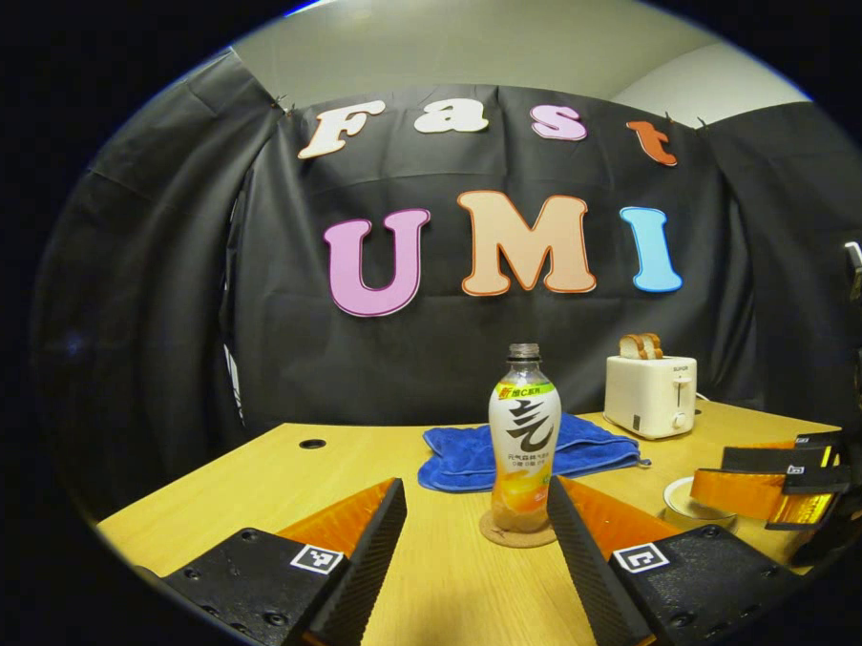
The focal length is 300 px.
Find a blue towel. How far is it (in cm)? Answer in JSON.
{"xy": [590, 451], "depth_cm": 40.3}
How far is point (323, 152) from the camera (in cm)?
65.7
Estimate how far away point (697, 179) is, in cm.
78.6
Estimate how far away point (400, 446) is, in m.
0.53
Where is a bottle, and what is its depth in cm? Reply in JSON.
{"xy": [522, 408], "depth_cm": 23.6}
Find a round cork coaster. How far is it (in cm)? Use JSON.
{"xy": [518, 540], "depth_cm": 23.5}
